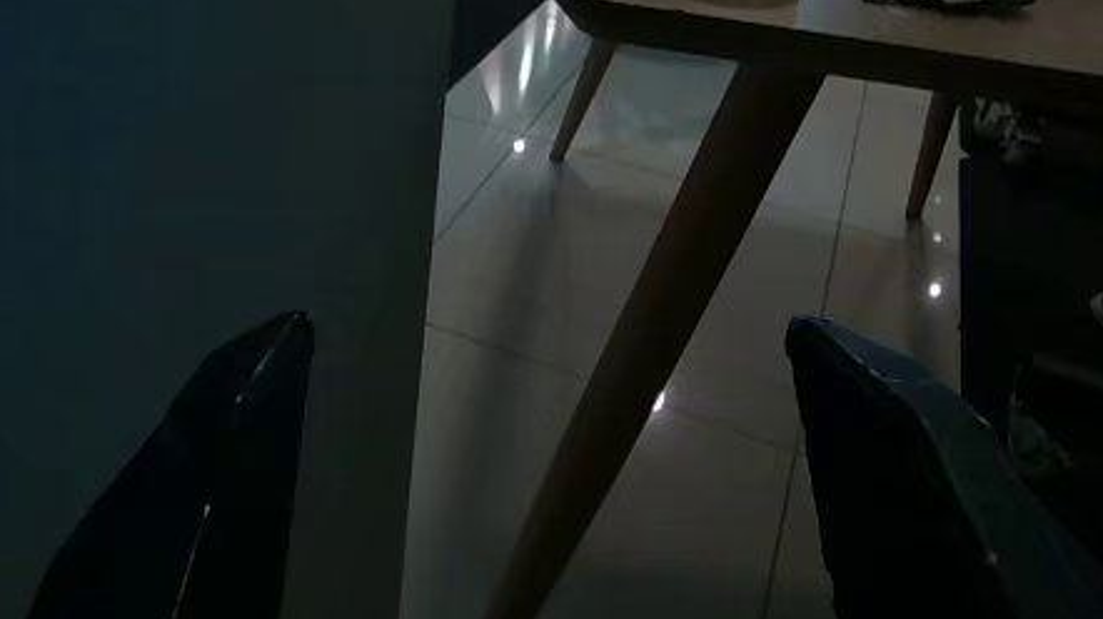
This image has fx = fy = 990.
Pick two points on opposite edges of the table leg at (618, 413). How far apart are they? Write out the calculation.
Actual size ≈ 4.1 cm
Endpoints: (585, 397), (643, 426)
Apparent size = √((643 − 585)² + (426 − 397)²) = 65 px
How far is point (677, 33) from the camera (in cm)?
47.6
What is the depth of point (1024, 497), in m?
0.075
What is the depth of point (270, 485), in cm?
9.3
